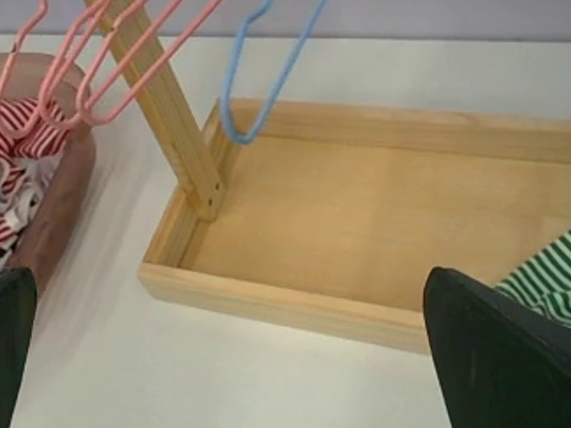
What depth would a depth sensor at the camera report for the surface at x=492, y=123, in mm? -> 681 mm
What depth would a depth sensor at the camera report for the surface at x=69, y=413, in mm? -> 650 mm
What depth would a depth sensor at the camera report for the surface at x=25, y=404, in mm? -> 665 mm
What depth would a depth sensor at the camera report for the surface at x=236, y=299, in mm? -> 641 mm
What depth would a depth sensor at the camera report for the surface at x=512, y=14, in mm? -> 776 mm
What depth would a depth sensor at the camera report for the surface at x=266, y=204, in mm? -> 738 mm
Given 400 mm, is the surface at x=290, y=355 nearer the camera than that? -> No
